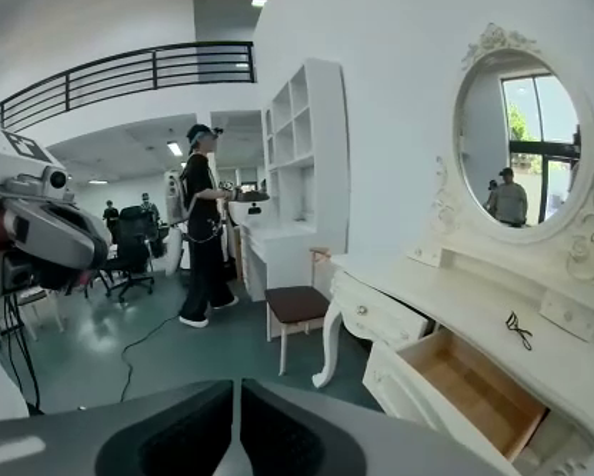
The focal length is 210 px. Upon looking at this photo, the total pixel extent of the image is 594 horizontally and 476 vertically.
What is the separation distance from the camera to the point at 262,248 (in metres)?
1.485

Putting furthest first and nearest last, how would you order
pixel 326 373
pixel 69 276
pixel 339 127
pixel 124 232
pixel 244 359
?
pixel 124 232, pixel 339 127, pixel 244 359, pixel 326 373, pixel 69 276

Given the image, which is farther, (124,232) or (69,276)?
(124,232)

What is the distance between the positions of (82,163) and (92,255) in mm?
5741

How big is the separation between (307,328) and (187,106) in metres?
3.501

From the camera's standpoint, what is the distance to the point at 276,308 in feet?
3.928

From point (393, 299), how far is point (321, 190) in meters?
0.988

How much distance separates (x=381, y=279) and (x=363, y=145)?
0.987m

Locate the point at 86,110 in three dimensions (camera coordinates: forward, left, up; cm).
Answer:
(222.3, 307.7, 225.1)

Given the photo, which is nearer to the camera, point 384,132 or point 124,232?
point 384,132

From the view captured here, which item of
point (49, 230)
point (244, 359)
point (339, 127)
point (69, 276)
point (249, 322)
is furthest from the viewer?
point (249, 322)

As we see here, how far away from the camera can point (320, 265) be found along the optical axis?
1.460 metres

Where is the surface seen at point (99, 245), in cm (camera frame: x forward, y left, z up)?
(11.6, 14.2, 0.1)

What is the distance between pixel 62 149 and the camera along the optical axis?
234.4 centimetres

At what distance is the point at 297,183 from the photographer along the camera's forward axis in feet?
7.022

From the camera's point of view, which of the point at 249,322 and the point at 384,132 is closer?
the point at 384,132

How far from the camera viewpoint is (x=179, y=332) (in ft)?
4.949

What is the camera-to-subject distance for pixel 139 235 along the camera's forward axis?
2210 millimetres

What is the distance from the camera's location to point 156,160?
4019mm

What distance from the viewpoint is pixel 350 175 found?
5.115ft

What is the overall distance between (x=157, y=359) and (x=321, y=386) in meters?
1.160

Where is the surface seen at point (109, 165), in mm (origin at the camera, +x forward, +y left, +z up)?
(3553, 3904, 1813)

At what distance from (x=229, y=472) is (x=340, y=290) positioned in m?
0.923
